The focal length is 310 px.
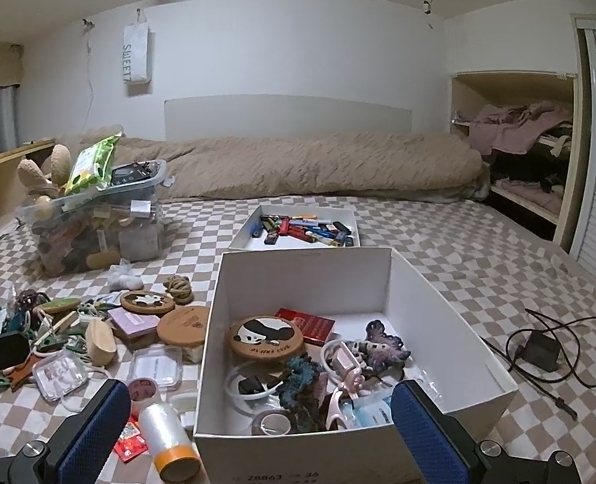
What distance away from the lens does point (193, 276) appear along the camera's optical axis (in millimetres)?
598

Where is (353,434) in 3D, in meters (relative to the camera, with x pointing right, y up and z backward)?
(0.039, -0.120, -0.168)

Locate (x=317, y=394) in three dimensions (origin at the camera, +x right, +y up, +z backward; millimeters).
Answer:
(22, -149, -280)

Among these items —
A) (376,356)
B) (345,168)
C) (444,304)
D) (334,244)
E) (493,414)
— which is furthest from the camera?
(345,168)

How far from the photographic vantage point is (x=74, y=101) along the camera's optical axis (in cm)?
113.1

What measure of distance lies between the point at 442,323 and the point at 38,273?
86.7 cm

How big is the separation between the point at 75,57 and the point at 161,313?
149.0 centimetres

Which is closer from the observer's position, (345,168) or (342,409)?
(342,409)

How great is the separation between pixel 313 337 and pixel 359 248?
154mm

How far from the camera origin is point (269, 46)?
1.21 metres

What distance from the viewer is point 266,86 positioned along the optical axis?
4.198 feet

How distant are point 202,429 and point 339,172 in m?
1.02

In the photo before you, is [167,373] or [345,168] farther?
[345,168]

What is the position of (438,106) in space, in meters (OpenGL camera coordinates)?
(0.738, 0.728, -1.392)

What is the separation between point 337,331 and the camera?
1.481 ft

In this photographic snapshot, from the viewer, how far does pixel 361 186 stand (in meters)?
1.11

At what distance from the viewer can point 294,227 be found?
0.82 meters

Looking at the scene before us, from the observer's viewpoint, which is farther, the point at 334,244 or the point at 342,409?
the point at 334,244

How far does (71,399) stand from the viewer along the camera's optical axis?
0.905 ft

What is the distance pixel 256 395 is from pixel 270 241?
1.597ft

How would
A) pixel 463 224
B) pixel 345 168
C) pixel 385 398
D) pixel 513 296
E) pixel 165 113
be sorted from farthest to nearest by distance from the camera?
pixel 165 113 > pixel 345 168 > pixel 463 224 > pixel 513 296 > pixel 385 398

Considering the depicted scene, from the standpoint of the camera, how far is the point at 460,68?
1.22 metres

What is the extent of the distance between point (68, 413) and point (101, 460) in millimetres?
320
